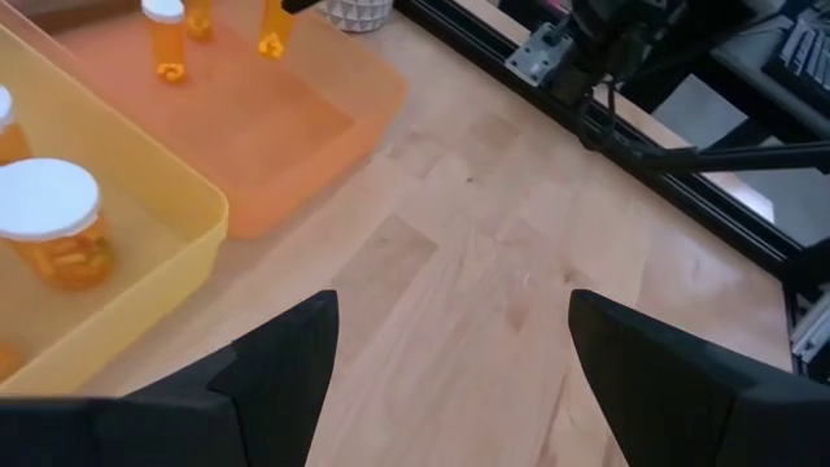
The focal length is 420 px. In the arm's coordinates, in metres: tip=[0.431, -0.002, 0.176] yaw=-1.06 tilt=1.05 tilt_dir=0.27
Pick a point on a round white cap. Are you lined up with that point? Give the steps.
Round white cap: pixel (49, 193)
Going straight down, the gripper lands at: (319, 444)
Error right in the picture ≈ -0.155 m
Error up in the picture ≈ 0.085 m
Picture right, in the arm's axes = (cos(yaw), sin(yaw)) = (cos(-1.06), sin(-1.06)) = (0.489, -0.872)
Picture up, in the arm's axes = (-sin(yaw), cos(yaw)) = (0.872, 0.489)
Move = error right × picture right + error up × picture up = -0.155 × (0.489, -0.872) + 0.085 × (0.872, 0.489) = (-0.002, 0.177) m
Goal = tip + move = (0.431, -0.002) + (-0.002, 0.177) = (0.429, 0.175) m
Length of the move = √((-0.002)² + 0.177²) = 0.177 m
Lined up (within 0.02 m)? 0.177 ≥ 0.02, so no
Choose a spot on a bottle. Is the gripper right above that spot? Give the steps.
Bottle: pixel (53, 222)
Going straight down, the gripper lands at: (319, 444)
Error right in the picture ≈ -0.148 m
Error up in the picture ≈ 0.070 m
Picture right, in the arm's axes = (cos(yaw), sin(yaw)) = (cos(-1.06), sin(-1.06)) = (0.489, -0.872)
Picture up, in the arm's axes = (-sin(yaw), cos(yaw)) = (0.872, 0.489)
Move = error right × picture right + error up × picture up = -0.148 × (0.489, -0.872) + 0.070 × (0.872, 0.489) = (-0.011, 0.163) m
Goal = tip + move = (0.431, -0.002) + (-0.011, 0.163) = (0.420, 0.161) m
Length of the move = √((-0.011)² + 0.163²) = 0.163 m
Lined up (within 0.02 m)? 0.163 ≥ 0.02, so no
